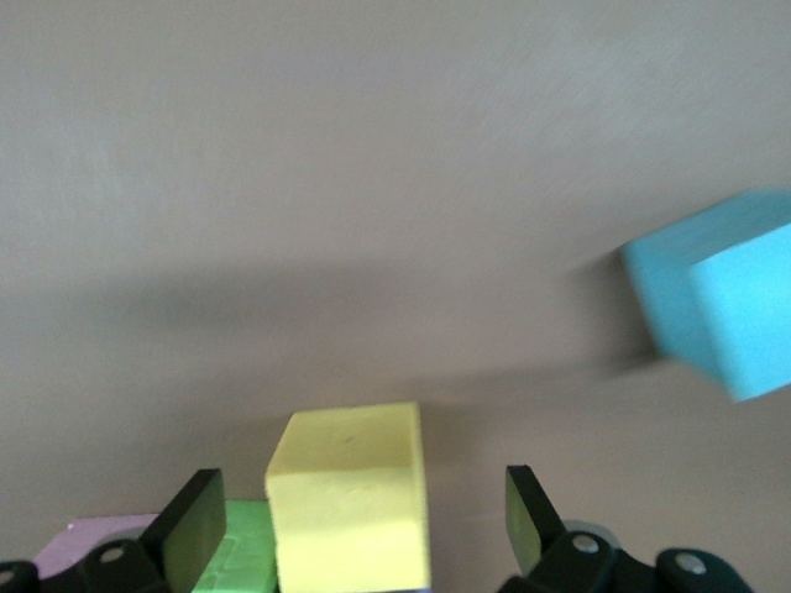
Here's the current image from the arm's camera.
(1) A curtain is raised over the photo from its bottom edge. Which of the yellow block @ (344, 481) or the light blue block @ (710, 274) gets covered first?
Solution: the yellow block
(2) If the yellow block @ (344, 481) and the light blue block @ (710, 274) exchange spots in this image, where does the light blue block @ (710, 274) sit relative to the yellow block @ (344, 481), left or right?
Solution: left
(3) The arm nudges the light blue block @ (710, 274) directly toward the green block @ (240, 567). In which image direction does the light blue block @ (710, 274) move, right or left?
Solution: left
